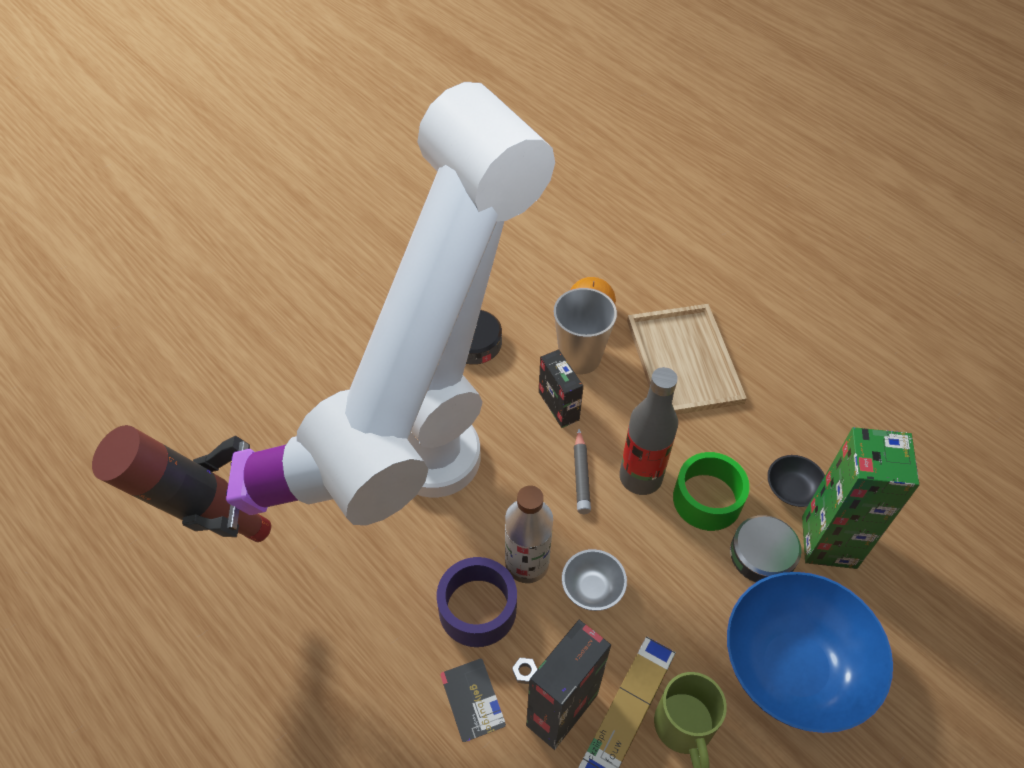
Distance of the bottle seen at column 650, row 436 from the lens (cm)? 114.9
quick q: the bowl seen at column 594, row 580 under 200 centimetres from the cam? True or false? True.
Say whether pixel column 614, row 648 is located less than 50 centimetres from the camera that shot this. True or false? False.
